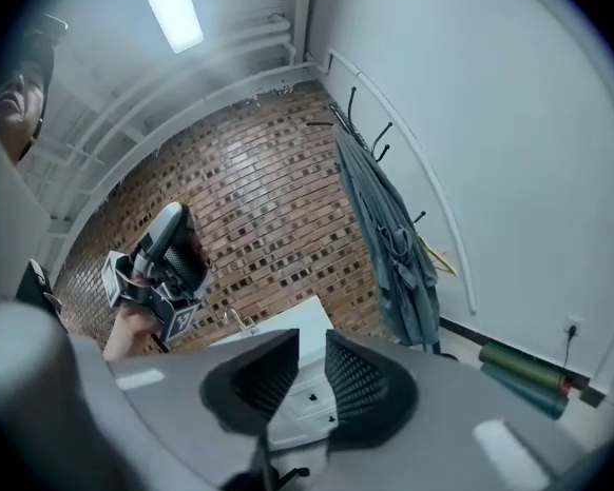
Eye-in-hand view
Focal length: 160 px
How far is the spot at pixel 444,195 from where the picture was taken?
69.1 cm
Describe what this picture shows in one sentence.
A tilted wide-angle view from a gripper shows a room with a brick wall, white pipes, a coat rack with a grey-blue garment on it, a white cabinet with a faucet, and a person at the left holding a handheld device.
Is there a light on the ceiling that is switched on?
Yes, a bright rectangular light is on at the ceiling.
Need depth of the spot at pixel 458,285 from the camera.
79.5 cm
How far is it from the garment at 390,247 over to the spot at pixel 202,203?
117.0 cm
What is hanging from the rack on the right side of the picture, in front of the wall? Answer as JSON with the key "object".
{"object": "grey-blue garment"}
